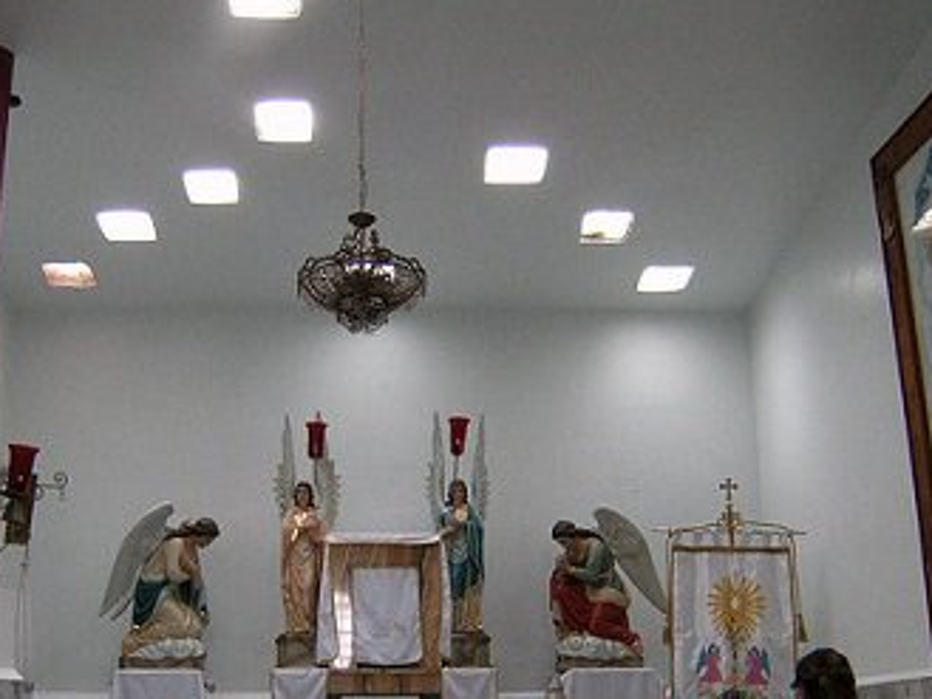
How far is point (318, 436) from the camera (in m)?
10.36
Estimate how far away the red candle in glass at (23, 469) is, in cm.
802.3
